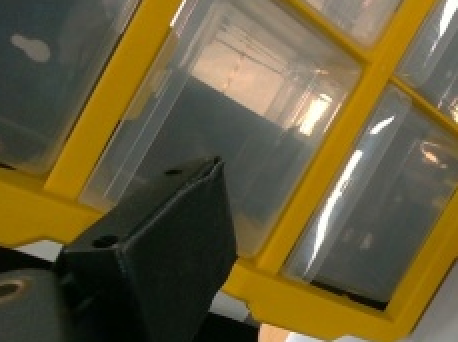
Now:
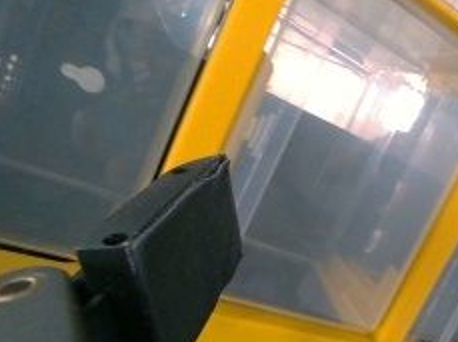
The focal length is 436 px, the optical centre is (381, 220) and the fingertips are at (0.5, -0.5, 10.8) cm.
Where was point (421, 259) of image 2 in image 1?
[294, 203]
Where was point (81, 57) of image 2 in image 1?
[31, 31]
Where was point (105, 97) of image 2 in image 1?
[47, 65]
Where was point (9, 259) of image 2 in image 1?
out of view
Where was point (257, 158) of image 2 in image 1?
[158, 100]
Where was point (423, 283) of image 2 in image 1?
[295, 223]
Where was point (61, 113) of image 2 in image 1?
[6, 73]
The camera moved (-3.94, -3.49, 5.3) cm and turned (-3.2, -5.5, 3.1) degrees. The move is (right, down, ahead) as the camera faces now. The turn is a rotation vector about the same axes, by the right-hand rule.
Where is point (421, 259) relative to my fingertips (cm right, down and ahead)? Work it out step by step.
Same point in image 1: (294, 203)
Lens distortion: small
Corrected for the turn = (294, 203) rotated by (3.2, 5.5, -3.1) degrees = (335, 183)
Shift in x = 335 - 421 = -86 px
Pixels from centre = 335 - 381 = -46 px
Depth = (focal length · move right - pixels from centre · move ahead) / shift = (436 · (-3.94) - (-46) · 5.3) / (-86) = (-1717.84 - (-243.8)) / (-86) = -1474.04 / (-86) = 17.1 cm
Right of the camera = (x - centre x) · depth / focal length = (421 - 381) · 17.1 / 436 = 1.6 cm
Down from the camera = (y - centre y) · depth / focal length = (259 - 220) · 17.1 / 436 = 1.5 cm
Offset = (right, down, depth) - fingertips = (1.6, 1.5, 17.1) - (0.5, -0.5, 10.8) = (1.1, 2.0, 6.3) cm
Between the fingers? no
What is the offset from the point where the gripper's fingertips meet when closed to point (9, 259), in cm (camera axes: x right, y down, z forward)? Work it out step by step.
Same point in image 1: out of view, so can't triangulate
Depth ≈ 11.6 cm
Right of the camera = (x - centre x) · depth / focal length = (9 - 381) · 11.6 / 436 = -9.9 cm
Down from the camera = (y - centre y) · depth / focal length = (259 - 220) · 11.6 / 436 = 1.0 cm
Offset = (right, down, depth) - fingertips = (-9.9, 1.0, 11.6) - (0.5, -0.5, 10.8) = (-10.4, 1.5, 0.8) cm
Between the fingers? no
